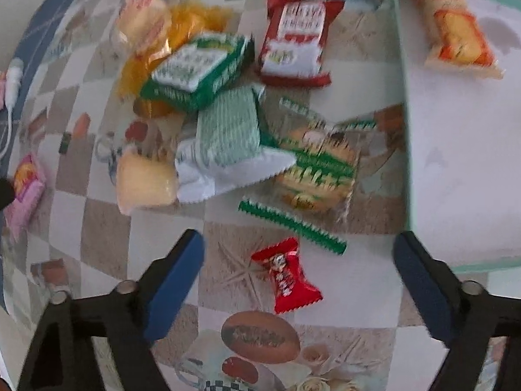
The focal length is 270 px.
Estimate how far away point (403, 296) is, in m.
0.14
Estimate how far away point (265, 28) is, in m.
0.21
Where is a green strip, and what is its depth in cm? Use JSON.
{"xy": [292, 221], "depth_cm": 15.0}
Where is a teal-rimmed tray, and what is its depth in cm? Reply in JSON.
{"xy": [495, 148], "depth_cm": 15.5}
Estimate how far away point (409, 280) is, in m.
0.09
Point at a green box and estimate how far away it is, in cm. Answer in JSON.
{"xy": [201, 69], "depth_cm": 15.1}
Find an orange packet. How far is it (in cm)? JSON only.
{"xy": [457, 30], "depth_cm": 14.3}
